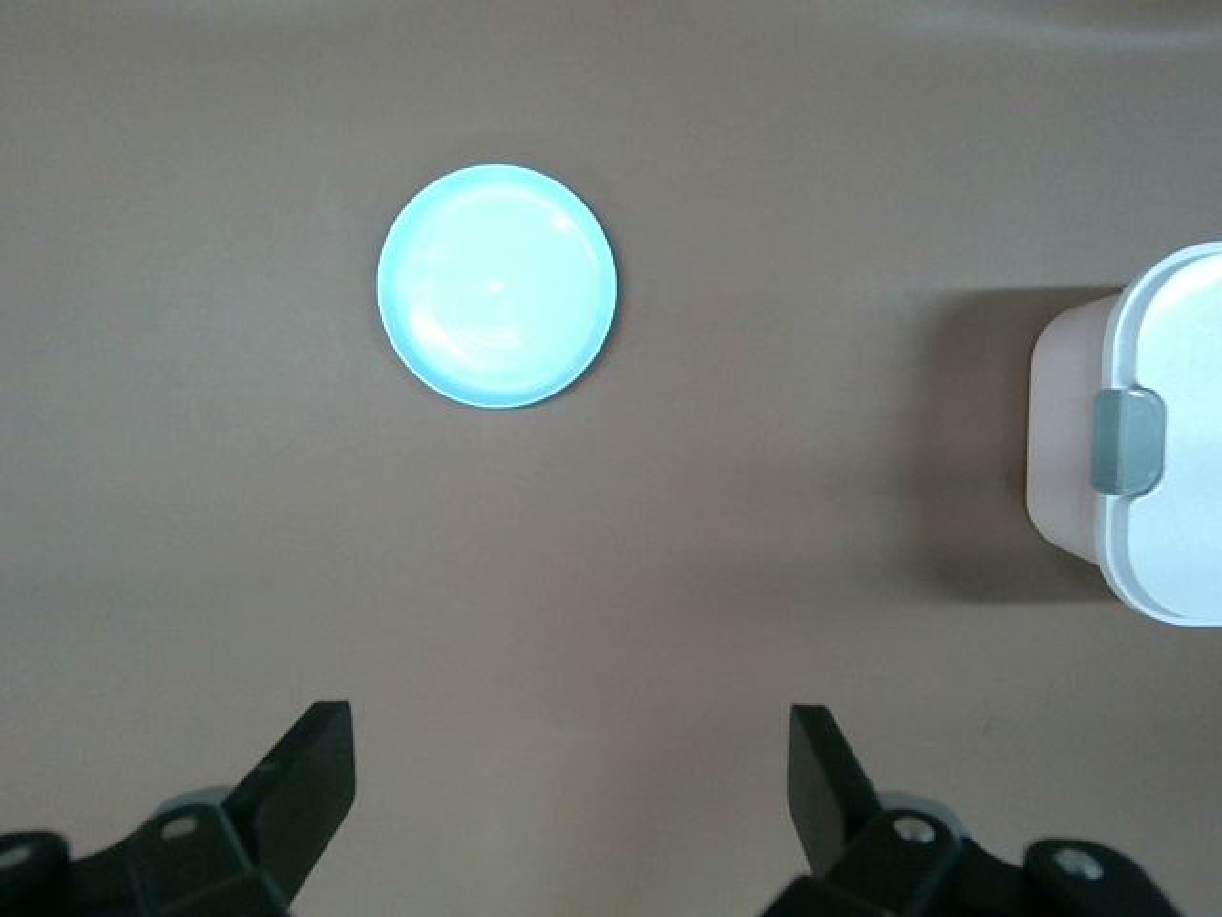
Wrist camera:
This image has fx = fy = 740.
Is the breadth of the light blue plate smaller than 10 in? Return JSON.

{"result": true}

